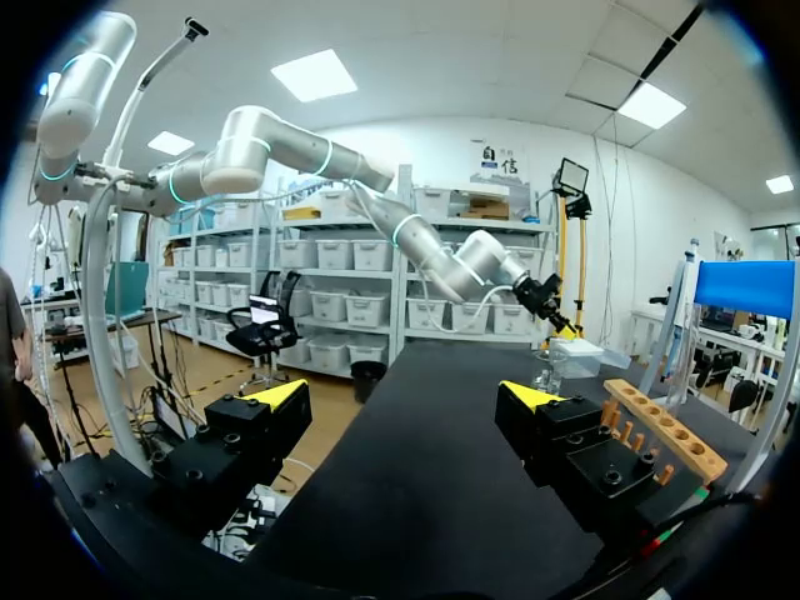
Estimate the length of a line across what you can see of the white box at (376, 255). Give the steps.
Physical size ≈ 29.3 cm
Edges: (354, 255), (391, 255)
Apparent size = 391 - 354 = 37 px
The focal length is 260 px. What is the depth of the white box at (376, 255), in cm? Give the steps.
Distance = focal length · physical size / apparent size = 260 · 29.3 / 37 = 205.9 cm
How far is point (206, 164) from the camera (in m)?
0.368
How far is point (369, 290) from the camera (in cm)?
238.1
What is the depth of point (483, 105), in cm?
200.8
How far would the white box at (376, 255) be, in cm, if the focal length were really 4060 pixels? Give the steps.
Distance = focal length · physical size / apparent size = 4060 · 29.3 / 37 = 3215.1 cm
